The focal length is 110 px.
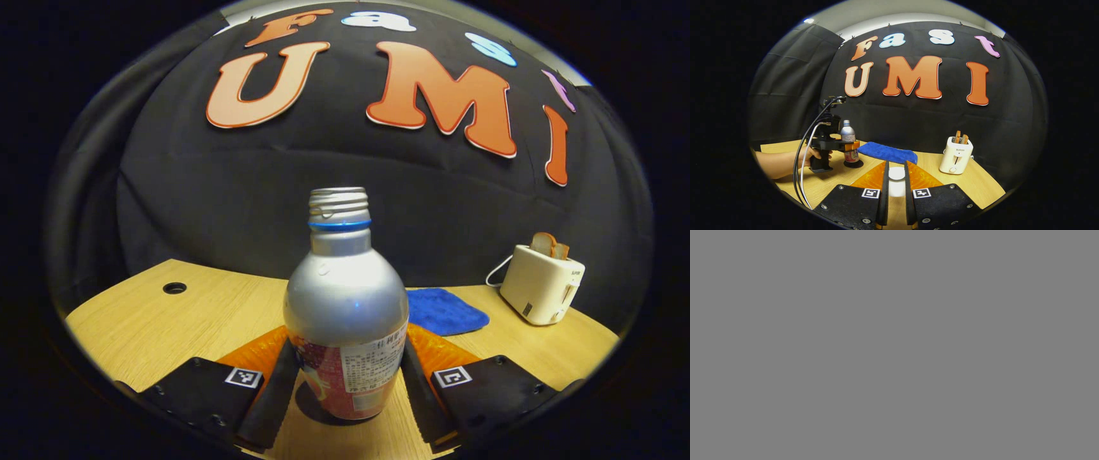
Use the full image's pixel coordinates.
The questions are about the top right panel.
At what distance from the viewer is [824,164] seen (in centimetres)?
23.4

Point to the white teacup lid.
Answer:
(896,174)

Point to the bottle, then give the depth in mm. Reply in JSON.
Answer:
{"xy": [848, 132], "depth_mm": 333}

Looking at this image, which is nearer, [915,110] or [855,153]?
[855,153]

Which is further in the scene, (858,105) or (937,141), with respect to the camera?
(858,105)

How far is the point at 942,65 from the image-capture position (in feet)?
1.61

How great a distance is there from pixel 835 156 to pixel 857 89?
0.54m

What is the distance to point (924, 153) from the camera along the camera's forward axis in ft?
2.04

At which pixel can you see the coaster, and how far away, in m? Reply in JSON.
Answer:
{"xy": [854, 164], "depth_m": 0.411}

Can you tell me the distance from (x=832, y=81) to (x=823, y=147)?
0.90 meters

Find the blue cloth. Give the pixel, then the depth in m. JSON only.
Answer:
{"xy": [887, 153], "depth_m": 0.561}

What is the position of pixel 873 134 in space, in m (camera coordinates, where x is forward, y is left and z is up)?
(0.718, 0.160, -0.136)

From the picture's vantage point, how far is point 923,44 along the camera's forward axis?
0.53 meters

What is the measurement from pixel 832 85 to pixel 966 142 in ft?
3.81

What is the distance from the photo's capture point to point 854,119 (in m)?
0.75

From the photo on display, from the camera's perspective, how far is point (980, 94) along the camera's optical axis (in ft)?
1.42

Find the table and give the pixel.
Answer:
(977, 188)

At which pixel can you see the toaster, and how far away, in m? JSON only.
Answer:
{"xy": [955, 153], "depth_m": 0.342}

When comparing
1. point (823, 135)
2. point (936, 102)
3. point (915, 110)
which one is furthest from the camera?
point (915, 110)

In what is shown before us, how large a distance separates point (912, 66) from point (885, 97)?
0.935 ft

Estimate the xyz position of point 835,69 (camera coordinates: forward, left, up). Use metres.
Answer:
(0.834, 0.630, 0.580)

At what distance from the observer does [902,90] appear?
606 millimetres

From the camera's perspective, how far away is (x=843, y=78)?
78.3 centimetres
